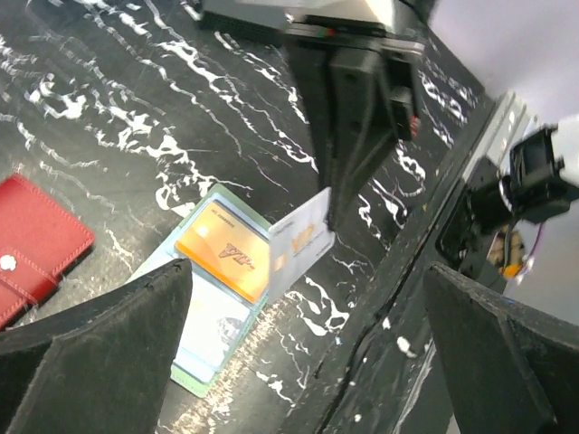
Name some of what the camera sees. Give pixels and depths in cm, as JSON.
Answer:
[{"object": "pale card", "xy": [298, 245], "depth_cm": 24.3}]

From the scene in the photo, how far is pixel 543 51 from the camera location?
0.59 meters

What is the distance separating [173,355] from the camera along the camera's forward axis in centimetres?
13.4

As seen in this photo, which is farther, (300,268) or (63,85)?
(63,85)

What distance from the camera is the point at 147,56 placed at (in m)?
0.40

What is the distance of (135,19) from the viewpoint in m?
0.41

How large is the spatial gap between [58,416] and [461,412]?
0.10m

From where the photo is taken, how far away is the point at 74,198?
325mm

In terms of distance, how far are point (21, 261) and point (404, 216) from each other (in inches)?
14.86

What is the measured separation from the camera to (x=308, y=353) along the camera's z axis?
0.36 meters

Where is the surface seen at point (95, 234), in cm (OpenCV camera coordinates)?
(-15.5, 1.4, 32.2)

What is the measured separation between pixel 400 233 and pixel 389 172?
8.0 centimetres

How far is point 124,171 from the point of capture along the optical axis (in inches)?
13.75

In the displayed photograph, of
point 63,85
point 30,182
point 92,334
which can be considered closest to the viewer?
point 92,334

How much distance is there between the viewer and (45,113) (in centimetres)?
33.9

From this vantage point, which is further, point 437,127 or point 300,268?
point 437,127

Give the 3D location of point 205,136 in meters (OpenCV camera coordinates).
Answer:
(-0.082, -0.080, 0.394)

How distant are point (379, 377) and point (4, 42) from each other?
455 mm
